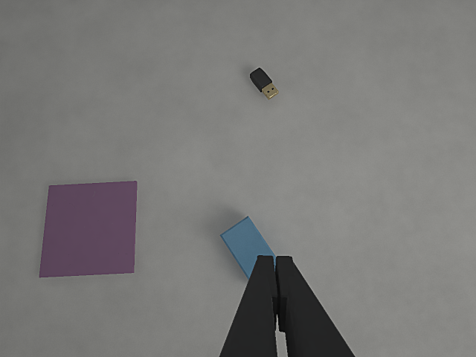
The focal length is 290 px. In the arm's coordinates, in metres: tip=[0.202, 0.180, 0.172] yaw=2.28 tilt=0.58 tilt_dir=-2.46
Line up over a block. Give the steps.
Block: pixel (246, 245)
Where the gripper would land: (259, 259)
Offset right in the picture ≈ -0.011 m
Offset up in the picture ≈ 0.011 m
Picture right, in the arm's axes = (cos(yaw), sin(yaw)) = (cos(2.28), sin(2.28)) = (-0.651, 0.759)
Picture up, in the arm's axes = (-sin(yaw), cos(yaw)) = (-0.759, -0.651)
Move = offset right × picture right + offset up × picture up = -0.011 × (-0.651, 0.759) + 0.011 × (-0.759, -0.651) = (-0.001, -0.016) m
New position = tip + move = (0.202, 0.180) + (-0.001, -0.016) = (0.201, 0.164) m
Distance to move = √((-0.001)² + (-0.016)²) = 0.016 m
Lined up before the move (within 0.02 m)? 0.016 < 0.02, so yes
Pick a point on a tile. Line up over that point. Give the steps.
Tile: pixel (89, 229)
Where the gripper would land: (259, 259)
Offset right in the picture ≈ -0.151 m
Offset up in the picture ≈ 0.021 m
Picture right, in the arm's axes = (cos(yaw), sin(yaw)) = (cos(2.28), sin(2.28)) = (-0.651, 0.759)
Picture up, in the arm's axes = (-sin(yaw), cos(yaw)) = (-0.759, -0.651)
Move = offset right × picture right + offset up × picture up = -0.151 × (-0.651, 0.759) + 0.021 × (-0.759, -0.651) = (0.082, -0.128) m
New position = tip + move = (0.202, 0.180) + (0.082, -0.128) = (0.284, 0.052) m
Distance to move = √(0.082² + (-0.128)²) = 0.152 m
Lined up before the move (within 0.02 m)? 0.152 ≥ 0.02, so no
